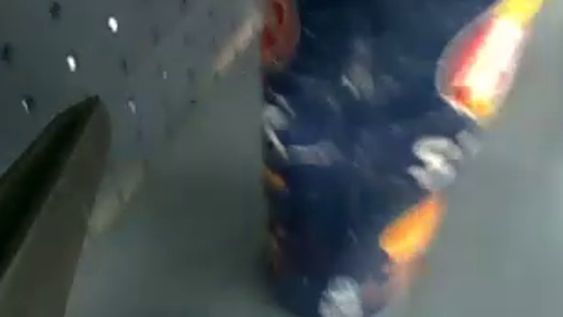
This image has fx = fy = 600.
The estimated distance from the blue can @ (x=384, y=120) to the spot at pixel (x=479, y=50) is 2.9 cm.
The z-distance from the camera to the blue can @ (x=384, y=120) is 14.9 cm.
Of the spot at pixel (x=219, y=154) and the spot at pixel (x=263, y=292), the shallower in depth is the spot at pixel (x=263, y=292).
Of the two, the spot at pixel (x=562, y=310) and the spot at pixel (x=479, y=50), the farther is the spot at pixel (x=562, y=310).
